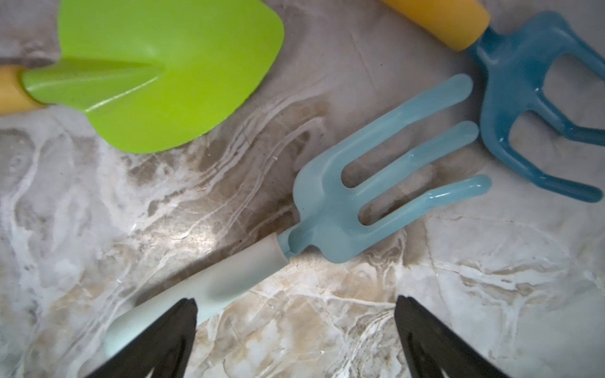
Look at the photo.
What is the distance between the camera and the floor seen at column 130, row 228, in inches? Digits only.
4.7
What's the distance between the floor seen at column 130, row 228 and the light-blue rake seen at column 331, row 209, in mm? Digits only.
113
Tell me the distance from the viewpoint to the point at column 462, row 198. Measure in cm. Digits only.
12.9
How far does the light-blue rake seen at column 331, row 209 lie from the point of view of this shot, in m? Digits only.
0.118
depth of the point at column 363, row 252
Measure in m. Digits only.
0.136
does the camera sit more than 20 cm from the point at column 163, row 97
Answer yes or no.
No
